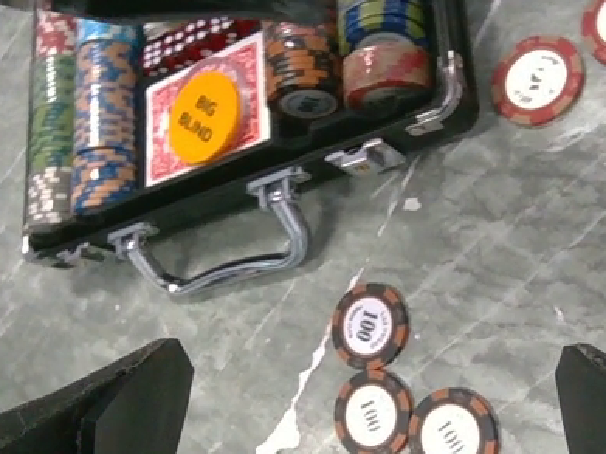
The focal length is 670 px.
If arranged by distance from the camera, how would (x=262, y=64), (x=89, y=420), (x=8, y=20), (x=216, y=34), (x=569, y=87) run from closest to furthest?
(x=89, y=420) < (x=569, y=87) < (x=262, y=64) < (x=216, y=34) < (x=8, y=20)

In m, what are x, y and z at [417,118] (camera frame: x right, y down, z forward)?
(0.047, -0.044, 0.272)

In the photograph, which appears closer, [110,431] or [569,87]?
[110,431]

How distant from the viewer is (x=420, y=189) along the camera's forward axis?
30.5cm

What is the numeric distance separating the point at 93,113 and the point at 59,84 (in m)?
0.052

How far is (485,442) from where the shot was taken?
254 millimetres

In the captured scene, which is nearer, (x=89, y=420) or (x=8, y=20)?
(x=89, y=420)

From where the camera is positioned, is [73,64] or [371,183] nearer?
[371,183]

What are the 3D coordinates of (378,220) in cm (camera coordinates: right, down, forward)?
(3.6, -0.3, 31.5)

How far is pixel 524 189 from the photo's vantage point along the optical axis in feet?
0.892

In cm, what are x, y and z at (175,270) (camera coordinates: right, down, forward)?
(-7.1, 2.5, 39.7)

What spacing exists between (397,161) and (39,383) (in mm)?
296

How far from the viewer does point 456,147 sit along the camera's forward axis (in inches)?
11.72

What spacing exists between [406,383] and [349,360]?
0.031 m

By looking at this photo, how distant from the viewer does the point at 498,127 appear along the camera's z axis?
11.29 inches

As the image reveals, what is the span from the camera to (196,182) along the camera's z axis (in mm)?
346

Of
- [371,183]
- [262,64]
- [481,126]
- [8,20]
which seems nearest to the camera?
[481,126]

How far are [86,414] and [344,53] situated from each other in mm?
227

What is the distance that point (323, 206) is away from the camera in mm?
339

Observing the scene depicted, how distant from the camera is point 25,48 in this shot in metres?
0.568

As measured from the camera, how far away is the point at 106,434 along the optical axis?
0.110 meters

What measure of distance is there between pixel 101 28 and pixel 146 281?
0.489 ft
